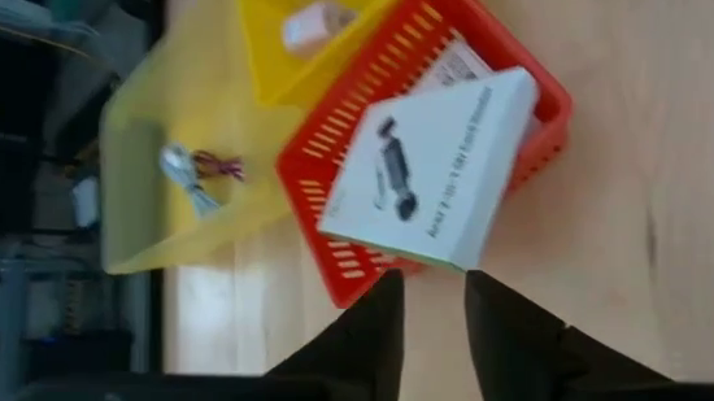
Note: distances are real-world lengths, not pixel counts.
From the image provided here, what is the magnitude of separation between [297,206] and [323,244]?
1.18 inches

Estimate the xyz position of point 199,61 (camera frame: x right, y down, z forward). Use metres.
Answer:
(-0.149, -0.132, 0.413)

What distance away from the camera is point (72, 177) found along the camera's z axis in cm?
350.6

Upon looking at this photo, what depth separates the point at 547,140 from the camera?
0.560ft

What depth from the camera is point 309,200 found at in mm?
268

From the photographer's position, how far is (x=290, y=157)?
27.4 cm

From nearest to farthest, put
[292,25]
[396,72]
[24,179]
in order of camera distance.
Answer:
[396,72] < [292,25] < [24,179]

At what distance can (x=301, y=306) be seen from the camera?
0.323 meters

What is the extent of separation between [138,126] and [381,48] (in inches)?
14.67

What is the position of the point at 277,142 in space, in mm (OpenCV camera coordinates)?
(-58, -43, 315)

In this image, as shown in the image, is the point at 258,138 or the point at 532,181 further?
the point at 258,138

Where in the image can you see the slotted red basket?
(392, 94)

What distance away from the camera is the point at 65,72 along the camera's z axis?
11.877 ft

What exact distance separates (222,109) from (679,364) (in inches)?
16.41

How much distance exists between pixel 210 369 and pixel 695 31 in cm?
42.7

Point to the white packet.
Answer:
[432, 171]

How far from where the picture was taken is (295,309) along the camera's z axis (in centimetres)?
32.8

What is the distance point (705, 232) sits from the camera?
16.6 centimetres

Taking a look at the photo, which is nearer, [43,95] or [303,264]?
[303,264]
